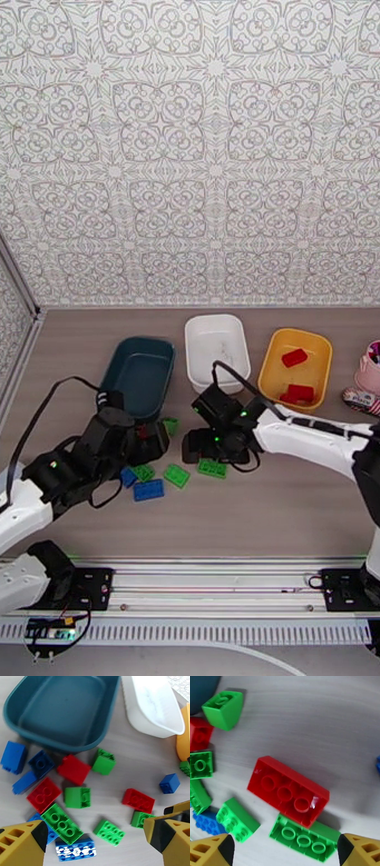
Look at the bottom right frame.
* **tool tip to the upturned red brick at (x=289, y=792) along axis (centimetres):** 3
